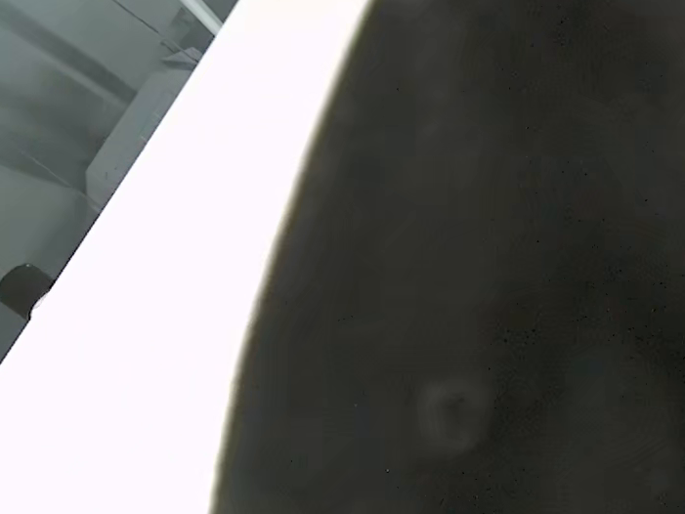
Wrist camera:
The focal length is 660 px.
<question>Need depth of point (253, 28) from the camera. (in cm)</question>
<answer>Roughly 74.9cm.</answer>
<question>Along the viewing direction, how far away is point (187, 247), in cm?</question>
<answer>It's roughly 74.9cm from the lens.</answer>
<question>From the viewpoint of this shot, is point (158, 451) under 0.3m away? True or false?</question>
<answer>false</answer>
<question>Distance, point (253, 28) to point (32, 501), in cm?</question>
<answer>Just about 49.9cm.</answer>
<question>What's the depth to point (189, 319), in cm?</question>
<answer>I'd say 74.2cm.</answer>
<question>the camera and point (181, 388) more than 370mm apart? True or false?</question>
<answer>true</answer>
